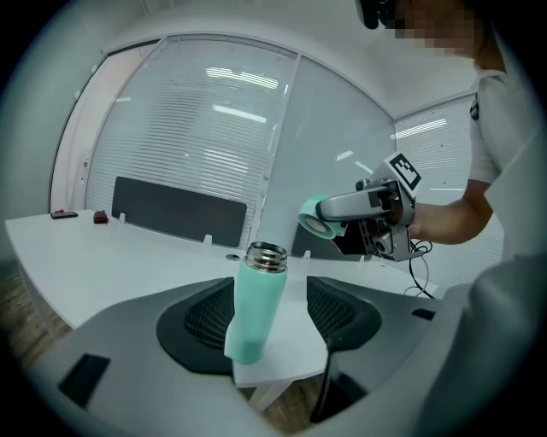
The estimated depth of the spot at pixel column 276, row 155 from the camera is 711mm.
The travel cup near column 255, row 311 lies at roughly 142mm from the camera.
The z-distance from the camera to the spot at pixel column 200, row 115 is 576mm.
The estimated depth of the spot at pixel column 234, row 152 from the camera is 652mm.
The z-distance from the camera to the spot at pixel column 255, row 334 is 147mm.
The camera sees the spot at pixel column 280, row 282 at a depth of 151mm.
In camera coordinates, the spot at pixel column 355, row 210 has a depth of 129mm.
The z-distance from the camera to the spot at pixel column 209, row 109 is 584mm.
